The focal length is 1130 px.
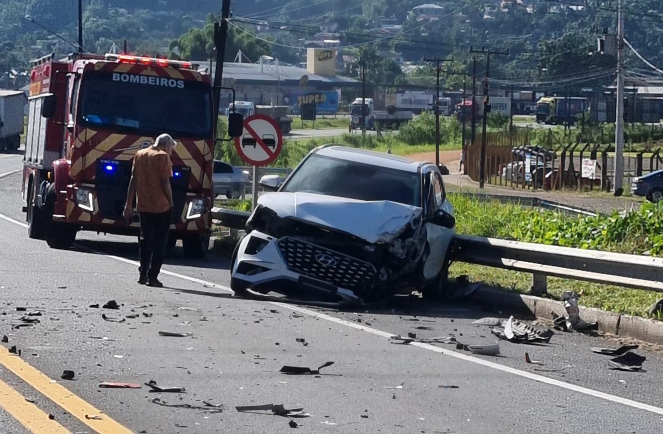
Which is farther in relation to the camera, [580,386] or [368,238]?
[368,238]

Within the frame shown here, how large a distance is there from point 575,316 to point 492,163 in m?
52.4

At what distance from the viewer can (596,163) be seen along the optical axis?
186 ft

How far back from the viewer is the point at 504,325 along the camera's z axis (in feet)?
35.5

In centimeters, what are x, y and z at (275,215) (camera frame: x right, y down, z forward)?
(-58, -1, 1177)

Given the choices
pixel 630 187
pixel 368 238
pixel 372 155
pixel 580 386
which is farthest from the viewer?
pixel 630 187

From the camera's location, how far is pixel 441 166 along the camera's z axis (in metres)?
65.2

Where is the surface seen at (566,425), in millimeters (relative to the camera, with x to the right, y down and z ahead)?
(1404, 1247, 6758)

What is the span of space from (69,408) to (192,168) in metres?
9.97

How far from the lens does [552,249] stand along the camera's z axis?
11.9m

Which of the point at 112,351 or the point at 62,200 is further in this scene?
the point at 62,200

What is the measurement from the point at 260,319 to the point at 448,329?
175cm

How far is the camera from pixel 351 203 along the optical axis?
11898mm

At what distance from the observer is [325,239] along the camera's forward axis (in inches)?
455

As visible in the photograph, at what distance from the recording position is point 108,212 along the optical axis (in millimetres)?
15867

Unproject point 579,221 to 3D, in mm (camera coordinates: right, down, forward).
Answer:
(3787, 68, 17297)

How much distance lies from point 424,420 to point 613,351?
341cm

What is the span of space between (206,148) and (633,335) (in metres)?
7.87

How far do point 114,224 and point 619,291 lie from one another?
7161 mm

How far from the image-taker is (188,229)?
1614cm

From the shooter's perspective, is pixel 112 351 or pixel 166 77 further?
pixel 166 77

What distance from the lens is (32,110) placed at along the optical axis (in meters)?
20.6

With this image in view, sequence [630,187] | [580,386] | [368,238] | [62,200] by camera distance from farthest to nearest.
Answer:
1. [630,187]
2. [62,200]
3. [368,238]
4. [580,386]
